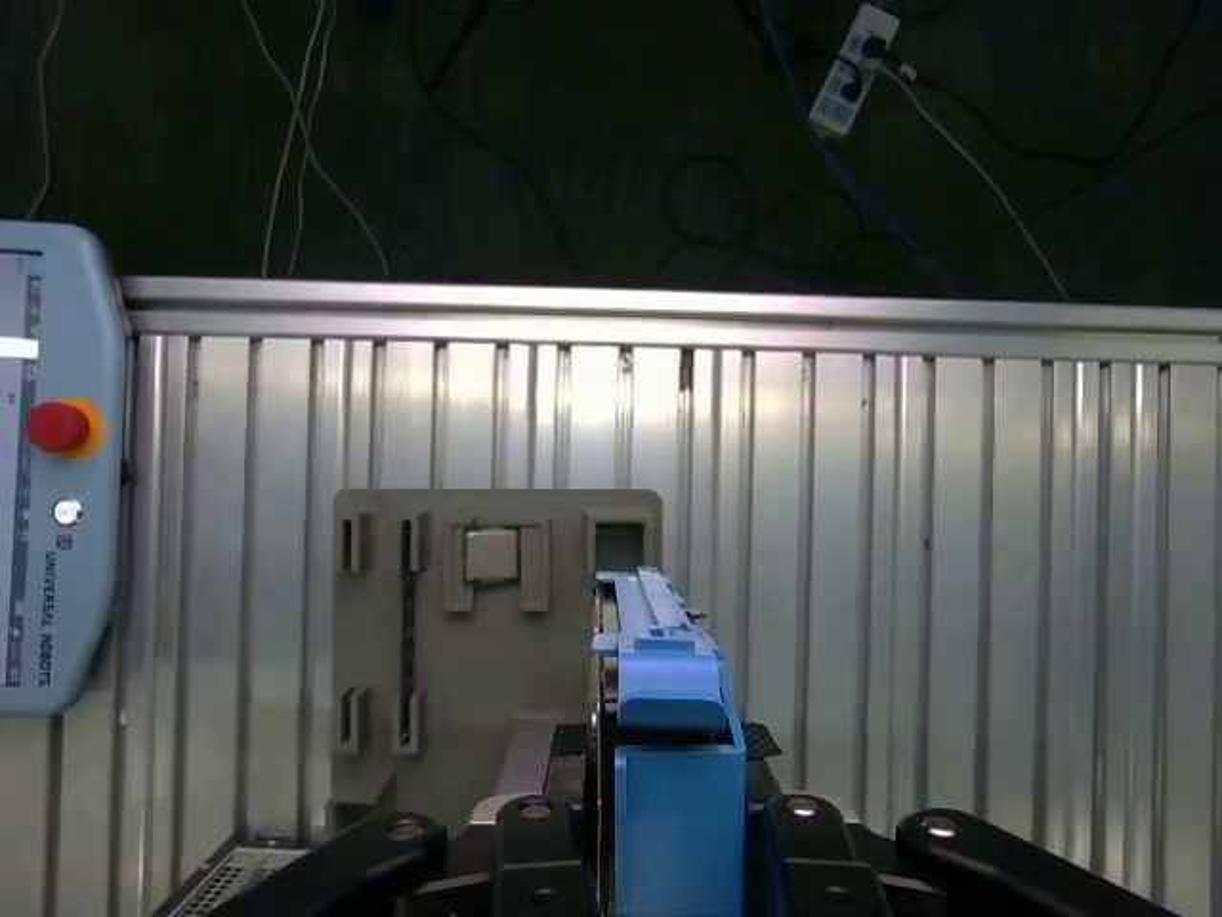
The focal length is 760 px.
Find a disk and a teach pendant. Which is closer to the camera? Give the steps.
Disk: pixel (657, 705), depth: about 12.1 cm
Teach pendant: pixel (48, 476), depth: about 45.0 cm
Comparison: 12.1 < 45.0
Closer to the camera: disk
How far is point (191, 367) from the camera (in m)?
0.491
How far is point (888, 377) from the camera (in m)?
0.499
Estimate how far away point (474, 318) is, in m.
0.493
